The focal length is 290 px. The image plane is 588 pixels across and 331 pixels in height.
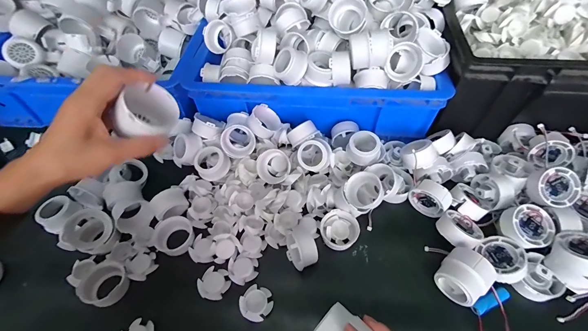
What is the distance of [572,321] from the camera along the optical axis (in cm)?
33.9

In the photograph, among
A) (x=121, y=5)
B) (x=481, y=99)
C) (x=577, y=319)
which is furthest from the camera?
(x=121, y=5)

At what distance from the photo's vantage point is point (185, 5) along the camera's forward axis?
572 millimetres

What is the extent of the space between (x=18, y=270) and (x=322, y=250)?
16.87 inches

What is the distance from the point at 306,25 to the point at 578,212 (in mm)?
465

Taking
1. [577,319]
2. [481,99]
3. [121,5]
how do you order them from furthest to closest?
[121,5], [481,99], [577,319]

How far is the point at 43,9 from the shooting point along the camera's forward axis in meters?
0.561

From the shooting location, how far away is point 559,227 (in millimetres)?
369

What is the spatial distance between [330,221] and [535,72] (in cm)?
35.1

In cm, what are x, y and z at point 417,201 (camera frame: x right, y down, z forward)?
(18.8, 5.5, 43.6)

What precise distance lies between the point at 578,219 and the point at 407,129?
248 millimetres

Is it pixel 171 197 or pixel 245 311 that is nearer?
pixel 245 311

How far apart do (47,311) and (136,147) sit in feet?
0.856

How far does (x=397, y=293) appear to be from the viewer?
1.243 feet

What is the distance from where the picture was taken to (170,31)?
591mm

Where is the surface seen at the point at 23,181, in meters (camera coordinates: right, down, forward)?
(-0.238, 0.014, 0.252)

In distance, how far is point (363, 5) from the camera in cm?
41.0

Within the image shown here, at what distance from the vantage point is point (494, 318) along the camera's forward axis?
34.2 cm

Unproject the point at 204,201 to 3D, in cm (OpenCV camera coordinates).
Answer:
(-13.7, 5.6, 43.9)

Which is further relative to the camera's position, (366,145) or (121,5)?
(121,5)

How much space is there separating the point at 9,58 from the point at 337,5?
578 mm

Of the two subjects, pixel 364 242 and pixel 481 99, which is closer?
pixel 364 242

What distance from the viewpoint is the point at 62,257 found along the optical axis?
40.8cm
